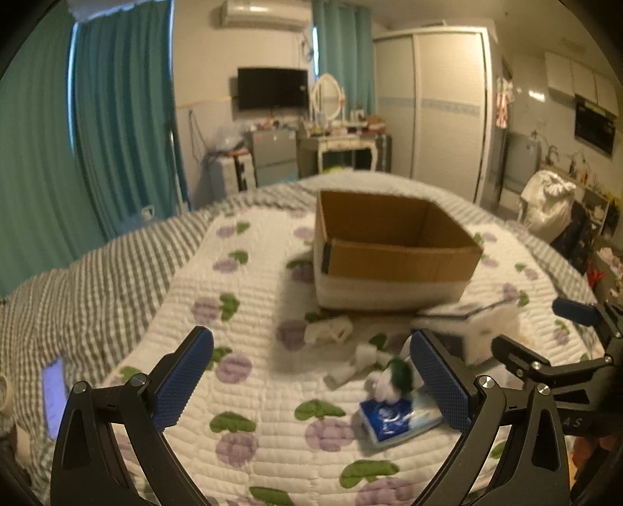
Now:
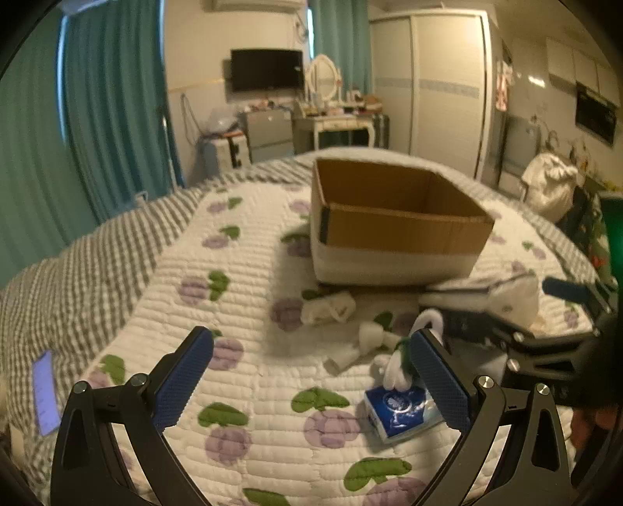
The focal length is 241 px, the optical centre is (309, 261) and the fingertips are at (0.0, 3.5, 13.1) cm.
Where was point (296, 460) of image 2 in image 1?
[297, 461]
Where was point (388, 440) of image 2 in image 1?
[379, 445]
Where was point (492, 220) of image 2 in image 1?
[481, 249]
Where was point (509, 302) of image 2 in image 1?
[487, 327]
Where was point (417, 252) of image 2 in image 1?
[409, 280]
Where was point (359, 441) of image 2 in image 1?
[354, 445]
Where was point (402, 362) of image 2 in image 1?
[392, 377]
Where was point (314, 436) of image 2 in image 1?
[314, 441]
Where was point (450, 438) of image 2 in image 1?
[435, 445]
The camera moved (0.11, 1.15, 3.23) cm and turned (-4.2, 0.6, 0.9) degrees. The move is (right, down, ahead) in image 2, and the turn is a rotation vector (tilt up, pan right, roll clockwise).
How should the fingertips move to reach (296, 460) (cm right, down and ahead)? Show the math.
In image 1: (297, 461)
Lens distortion: too large to triangulate
Estimated depth ≈ 14.0 cm
Right of the camera ≈ -1.0 cm
Down from the camera ≈ 15.5 cm
Offset = (right, down, depth) − fingertips = (-1.0, 15.5, 14.0) − (0.0, 3.5, 13.1) = (-1.0, 12.0, 0.9) cm
Between the fingers? no
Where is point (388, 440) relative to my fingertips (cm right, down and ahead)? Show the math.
In image 1: (379, 445)
Lens distortion: too large to triangulate
Estimated depth ≈ 13.7 cm
Right of the camera ≈ 6.0 cm
Down from the camera ≈ 13.5 cm
Offset = (right, down, depth) − fingertips = (6.0, 13.5, 13.7) − (0.0, 3.5, 13.1) = (6.0, 10.0, 0.6) cm
Between the fingers? no
